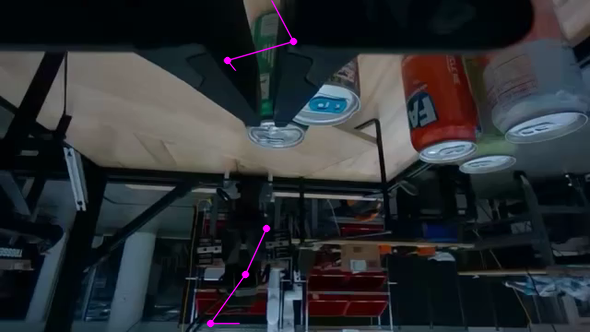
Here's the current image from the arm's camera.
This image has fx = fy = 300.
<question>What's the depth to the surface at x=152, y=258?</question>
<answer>5.0 m</answer>
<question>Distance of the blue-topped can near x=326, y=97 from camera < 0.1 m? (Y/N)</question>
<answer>N</answer>
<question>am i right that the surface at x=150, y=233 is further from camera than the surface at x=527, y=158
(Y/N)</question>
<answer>Y</answer>
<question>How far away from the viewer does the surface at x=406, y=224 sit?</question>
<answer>3.1 m</answer>
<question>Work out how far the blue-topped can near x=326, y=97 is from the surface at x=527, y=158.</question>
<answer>3.3 m</answer>
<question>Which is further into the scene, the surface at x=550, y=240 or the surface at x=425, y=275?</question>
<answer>the surface at x=425, y=275</answer>
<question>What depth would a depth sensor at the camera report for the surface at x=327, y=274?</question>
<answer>3.6 m</answer>
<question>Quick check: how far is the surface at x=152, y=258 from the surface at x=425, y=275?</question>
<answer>4.2 m</answer>
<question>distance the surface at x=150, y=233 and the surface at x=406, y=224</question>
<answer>4.2 m</answer>
